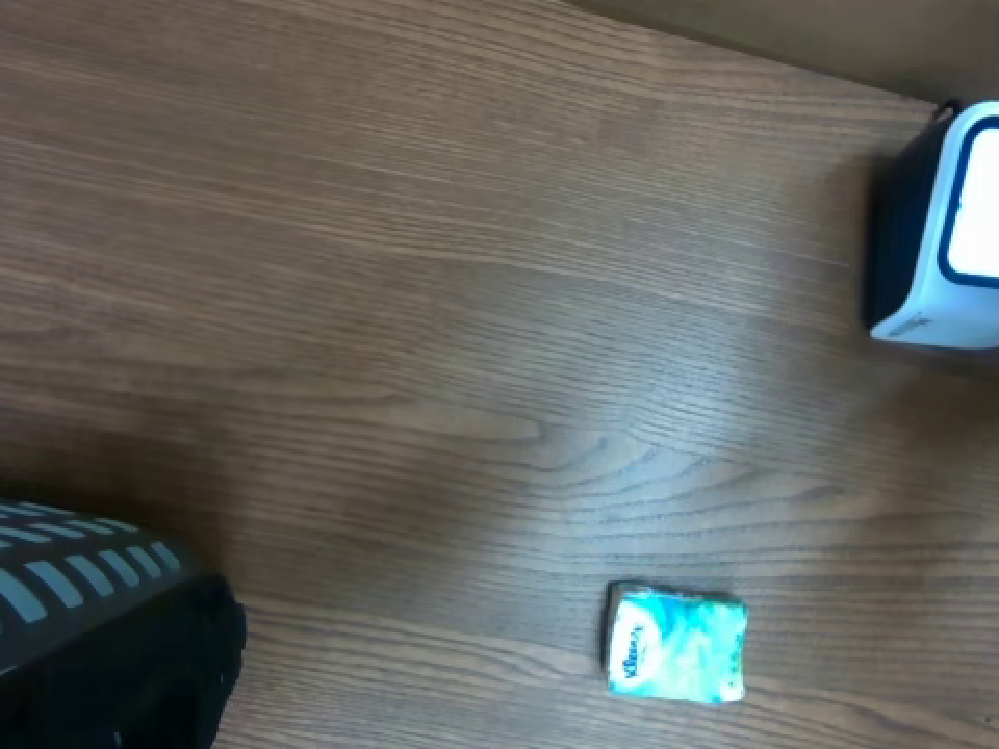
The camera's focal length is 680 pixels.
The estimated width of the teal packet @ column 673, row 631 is 0.07 meters.
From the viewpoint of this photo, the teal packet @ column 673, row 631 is 0.36 meters away.
